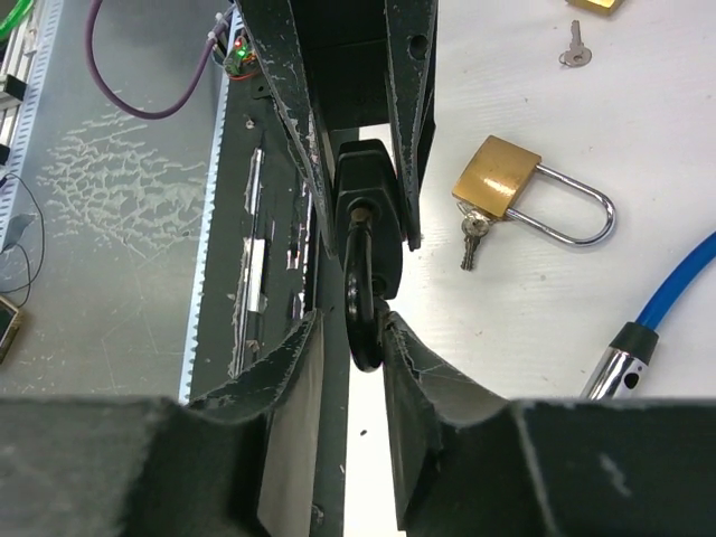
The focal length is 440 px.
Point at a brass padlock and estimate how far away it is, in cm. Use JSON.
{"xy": [500, 168], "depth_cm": 33.4}
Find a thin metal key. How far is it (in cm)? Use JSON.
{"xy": [577, 56], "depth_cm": 34.9}
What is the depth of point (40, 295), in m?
0.521
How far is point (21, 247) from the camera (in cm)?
55.9
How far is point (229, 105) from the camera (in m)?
0.477
